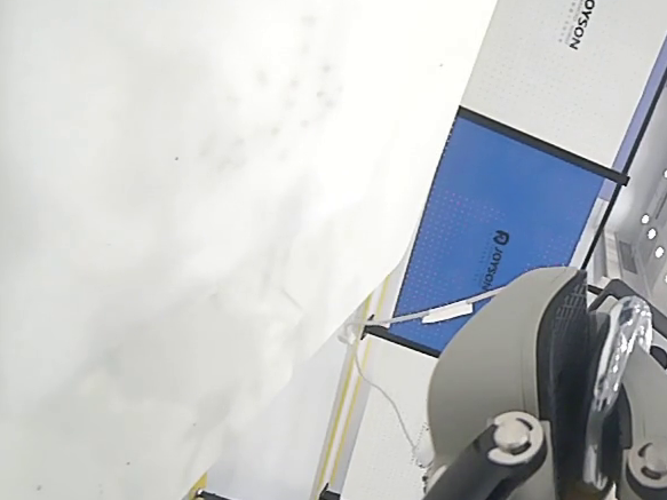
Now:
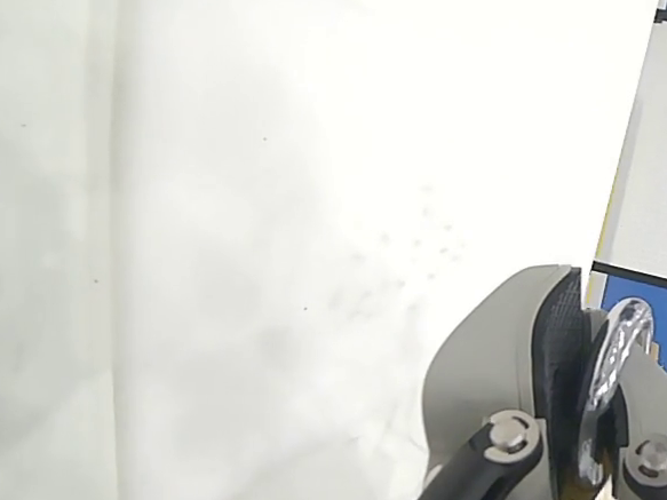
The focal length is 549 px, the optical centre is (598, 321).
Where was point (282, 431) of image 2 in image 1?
[146, 291]
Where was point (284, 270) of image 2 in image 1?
[156, 110]
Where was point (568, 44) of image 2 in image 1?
out of view
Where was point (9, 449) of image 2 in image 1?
out of view
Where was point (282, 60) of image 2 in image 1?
out of view
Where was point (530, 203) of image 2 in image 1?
[410, 42]
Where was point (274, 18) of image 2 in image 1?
out of view
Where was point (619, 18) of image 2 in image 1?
out of view
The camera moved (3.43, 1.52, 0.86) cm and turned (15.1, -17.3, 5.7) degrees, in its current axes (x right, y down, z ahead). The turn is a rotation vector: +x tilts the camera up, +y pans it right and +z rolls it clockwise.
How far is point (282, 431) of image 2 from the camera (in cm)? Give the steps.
In image 1: (146, 291)
Lens distortion: too large to triangulate
Depth by eye ≈ 24.4 cm
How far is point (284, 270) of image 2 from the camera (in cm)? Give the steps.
In image 1: (156, 110)
Lens distortion: too large to triangulate
Depth by eye ≈ 21.7 cm
